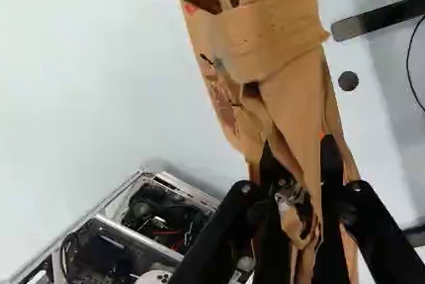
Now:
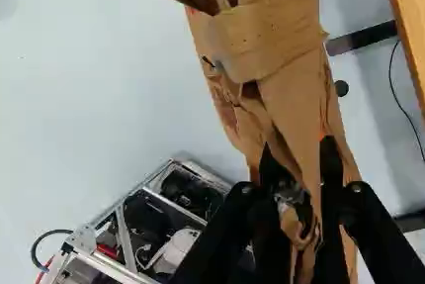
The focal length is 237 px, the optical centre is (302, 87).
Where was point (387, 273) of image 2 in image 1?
on the gripper
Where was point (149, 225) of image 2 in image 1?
[103, 267]
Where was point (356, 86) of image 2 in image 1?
[367, 78]
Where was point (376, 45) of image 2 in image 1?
[392, 28]
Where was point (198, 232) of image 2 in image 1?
[169, 272]
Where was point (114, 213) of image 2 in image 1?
[49, 258]
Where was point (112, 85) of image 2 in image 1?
[64, 79]
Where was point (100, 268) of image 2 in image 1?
out of view
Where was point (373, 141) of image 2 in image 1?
[386, 142]
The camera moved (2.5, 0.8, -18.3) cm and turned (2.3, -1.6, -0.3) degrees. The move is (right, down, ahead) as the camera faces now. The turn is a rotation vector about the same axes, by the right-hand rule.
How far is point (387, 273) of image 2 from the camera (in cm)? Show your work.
Same point in image 1: it moves with the camera, so can't triangulate
Depth by eye ~ 9.2 cm
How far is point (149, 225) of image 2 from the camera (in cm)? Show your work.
Same point in image 1: (103, 267)
Lens distortion: too large to triangulate
Depth by eye ~ 66.7 cm
